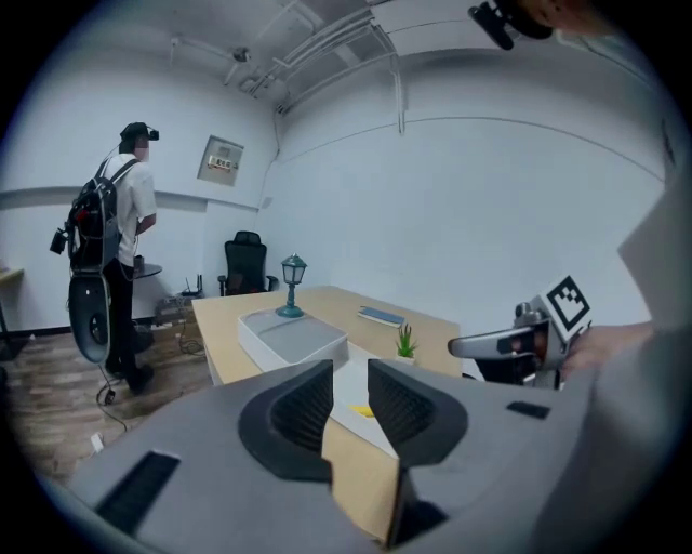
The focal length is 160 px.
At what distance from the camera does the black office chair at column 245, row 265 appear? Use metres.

1.80

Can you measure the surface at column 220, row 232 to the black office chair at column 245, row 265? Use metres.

0.53

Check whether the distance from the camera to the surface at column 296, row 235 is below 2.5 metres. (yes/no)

yes

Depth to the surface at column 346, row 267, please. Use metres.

1.28

